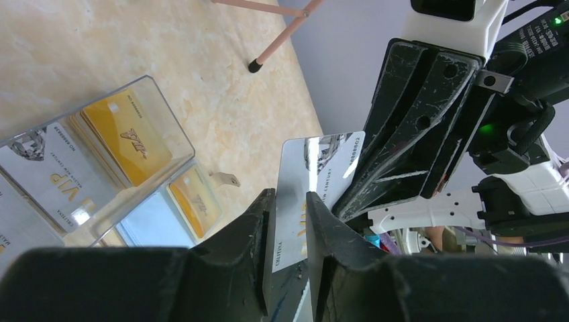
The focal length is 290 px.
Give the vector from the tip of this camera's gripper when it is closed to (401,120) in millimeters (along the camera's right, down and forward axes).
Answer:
(74, -46, 41)

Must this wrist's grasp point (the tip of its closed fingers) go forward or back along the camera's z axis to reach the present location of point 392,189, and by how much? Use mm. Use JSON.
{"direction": "forward", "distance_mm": 63}

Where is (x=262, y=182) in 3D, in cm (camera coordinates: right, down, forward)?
(-5.0, 4.0, 53.3)

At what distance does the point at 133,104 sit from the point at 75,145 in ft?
0.211

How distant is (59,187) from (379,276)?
296mm

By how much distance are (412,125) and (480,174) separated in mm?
694

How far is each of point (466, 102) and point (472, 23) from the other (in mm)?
49

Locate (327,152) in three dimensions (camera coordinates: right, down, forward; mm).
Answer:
(20, -4, 151)

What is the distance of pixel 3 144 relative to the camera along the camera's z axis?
223 mm

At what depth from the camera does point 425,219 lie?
525mm

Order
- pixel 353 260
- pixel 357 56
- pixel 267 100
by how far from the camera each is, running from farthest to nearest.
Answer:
pixel 357 56
pixel 267 100
pixel 353 260

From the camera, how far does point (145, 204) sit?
319 mm

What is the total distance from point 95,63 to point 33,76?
60 mm

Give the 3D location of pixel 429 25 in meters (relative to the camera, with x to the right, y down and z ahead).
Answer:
(0.090, -0.087, 0.184)

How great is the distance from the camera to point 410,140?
17.9cm

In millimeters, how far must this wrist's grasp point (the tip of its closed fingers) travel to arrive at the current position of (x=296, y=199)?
4

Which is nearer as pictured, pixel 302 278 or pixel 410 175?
pixel 410 175

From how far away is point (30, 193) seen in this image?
231mm

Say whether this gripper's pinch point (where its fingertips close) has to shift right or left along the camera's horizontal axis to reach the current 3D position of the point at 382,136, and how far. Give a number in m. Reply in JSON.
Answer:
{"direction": "right", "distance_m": 0.061}

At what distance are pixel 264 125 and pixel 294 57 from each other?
0.864ft

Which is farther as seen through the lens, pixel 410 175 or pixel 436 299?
pixel 410 175

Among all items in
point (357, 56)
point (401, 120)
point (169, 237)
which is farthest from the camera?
point (357, 56)

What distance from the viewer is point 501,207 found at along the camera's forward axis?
46.2cm

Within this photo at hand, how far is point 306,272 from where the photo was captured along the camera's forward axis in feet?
2.022

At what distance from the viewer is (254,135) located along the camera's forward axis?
53.5 centimetres

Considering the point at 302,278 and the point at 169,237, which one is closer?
the point at 169,237

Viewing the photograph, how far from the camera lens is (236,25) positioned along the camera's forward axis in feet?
1.760
